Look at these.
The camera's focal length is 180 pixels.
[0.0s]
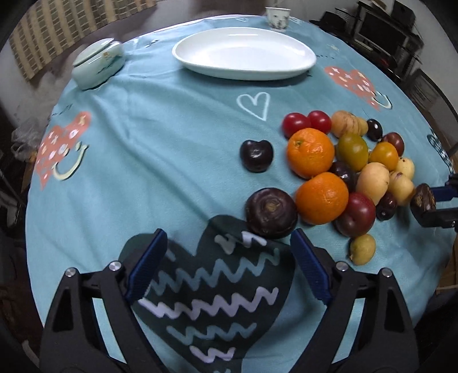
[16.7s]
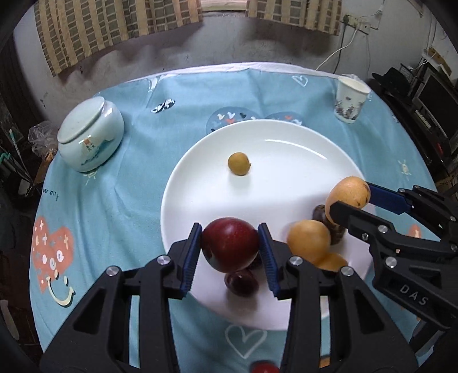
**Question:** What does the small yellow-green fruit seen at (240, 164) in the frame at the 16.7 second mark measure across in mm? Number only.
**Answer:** 26

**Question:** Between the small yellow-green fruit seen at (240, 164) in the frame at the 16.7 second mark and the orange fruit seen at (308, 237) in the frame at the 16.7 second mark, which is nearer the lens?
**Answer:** orange fruit

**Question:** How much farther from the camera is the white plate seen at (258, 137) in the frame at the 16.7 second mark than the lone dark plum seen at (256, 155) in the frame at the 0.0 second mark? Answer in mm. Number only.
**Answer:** 87

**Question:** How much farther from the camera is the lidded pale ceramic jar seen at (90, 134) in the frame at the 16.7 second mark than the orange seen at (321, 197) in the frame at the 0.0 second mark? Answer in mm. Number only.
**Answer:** 80

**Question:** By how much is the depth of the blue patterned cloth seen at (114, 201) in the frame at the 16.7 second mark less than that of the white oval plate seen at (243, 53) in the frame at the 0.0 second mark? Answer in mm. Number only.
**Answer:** 65

